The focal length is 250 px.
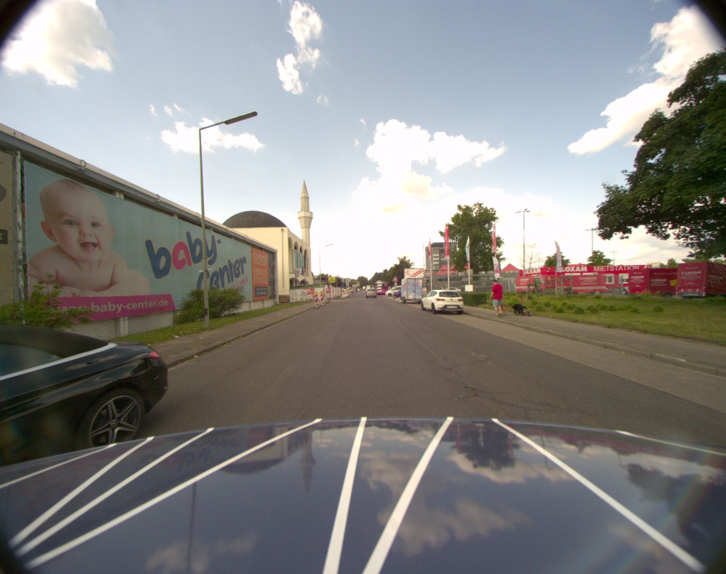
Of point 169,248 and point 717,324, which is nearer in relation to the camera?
point 717,324

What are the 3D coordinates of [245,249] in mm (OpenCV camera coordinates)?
(-12234, -4146, 26156)

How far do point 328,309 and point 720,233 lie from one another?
905 inches

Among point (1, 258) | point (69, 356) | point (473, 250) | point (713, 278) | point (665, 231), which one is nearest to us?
point (69, 356)

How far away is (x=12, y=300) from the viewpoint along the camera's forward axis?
8.71 meters

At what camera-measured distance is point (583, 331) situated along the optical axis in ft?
29.4

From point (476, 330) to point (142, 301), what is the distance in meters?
16.9

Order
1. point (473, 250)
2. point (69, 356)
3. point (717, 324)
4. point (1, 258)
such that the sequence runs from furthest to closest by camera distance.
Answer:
point (473, 250) → point (717, 324) → point (1, 258) → point (69, 356)

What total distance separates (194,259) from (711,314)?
2843 centimetres

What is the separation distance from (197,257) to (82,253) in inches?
296

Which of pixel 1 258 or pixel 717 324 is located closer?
pixel 1 258

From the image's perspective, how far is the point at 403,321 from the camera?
1246 centimetres

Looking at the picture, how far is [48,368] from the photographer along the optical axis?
2226 millimetres

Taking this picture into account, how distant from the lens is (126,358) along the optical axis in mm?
3112

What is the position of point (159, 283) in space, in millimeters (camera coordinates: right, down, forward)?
(-12063, -393, 15000)

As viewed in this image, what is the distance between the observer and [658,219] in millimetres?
13025

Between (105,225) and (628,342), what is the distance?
20638mm

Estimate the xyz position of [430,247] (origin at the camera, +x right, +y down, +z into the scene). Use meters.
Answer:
(13.70, -8.78, 52.66)

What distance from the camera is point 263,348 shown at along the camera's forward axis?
7.78 metres

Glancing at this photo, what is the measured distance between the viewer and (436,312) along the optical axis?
1467 centimetres

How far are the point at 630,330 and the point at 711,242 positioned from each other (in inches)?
364

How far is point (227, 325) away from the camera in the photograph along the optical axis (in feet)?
40.5
